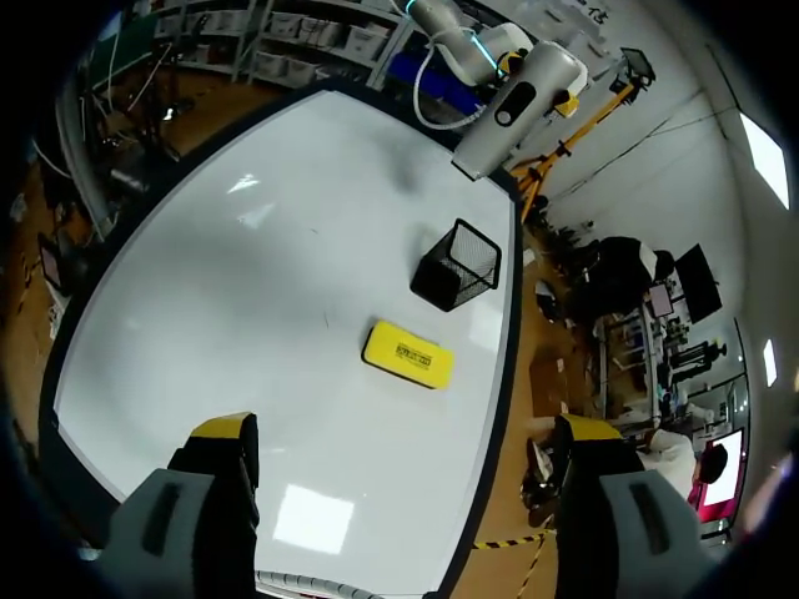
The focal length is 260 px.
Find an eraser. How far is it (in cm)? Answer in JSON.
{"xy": [408, 353], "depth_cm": 30.3}
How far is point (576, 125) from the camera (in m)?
1.460
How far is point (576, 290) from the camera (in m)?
1.634
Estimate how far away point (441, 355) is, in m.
0.321
